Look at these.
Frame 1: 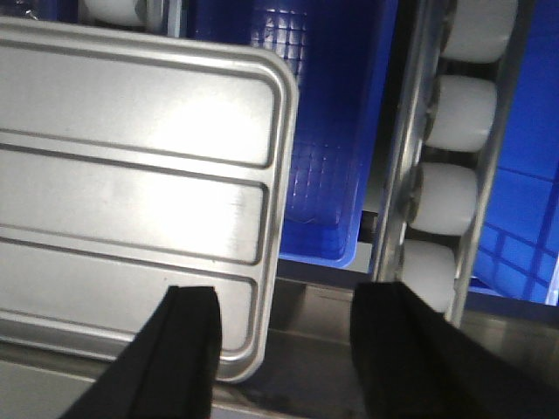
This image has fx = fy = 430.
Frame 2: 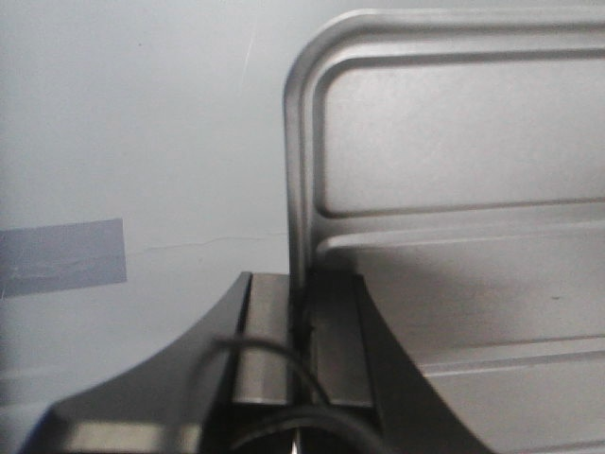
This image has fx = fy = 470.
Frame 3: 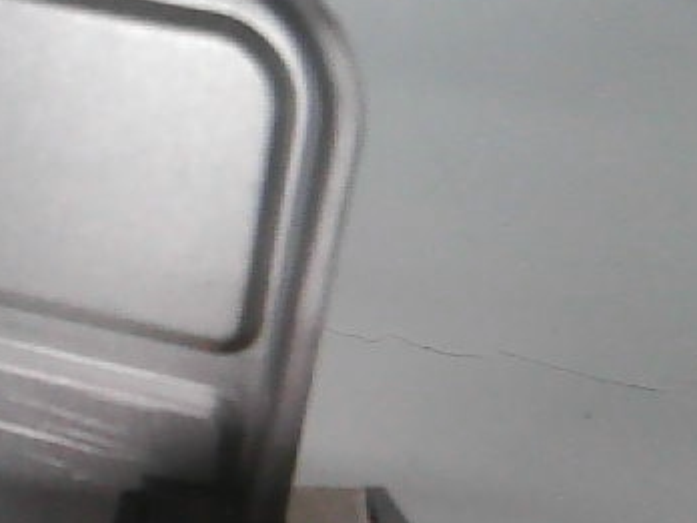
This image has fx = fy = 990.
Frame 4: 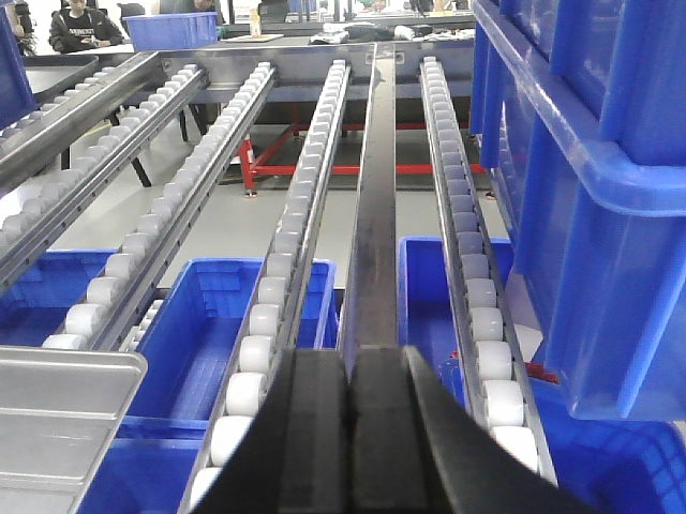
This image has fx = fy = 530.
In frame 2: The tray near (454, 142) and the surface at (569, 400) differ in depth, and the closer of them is the tray near (454, 142).
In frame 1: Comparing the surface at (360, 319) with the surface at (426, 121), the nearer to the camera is the surface at (360, 319).
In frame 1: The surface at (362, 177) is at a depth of 58.7 centimetres.
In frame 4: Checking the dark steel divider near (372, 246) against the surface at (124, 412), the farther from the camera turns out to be the dark steel divider near (372, 246).
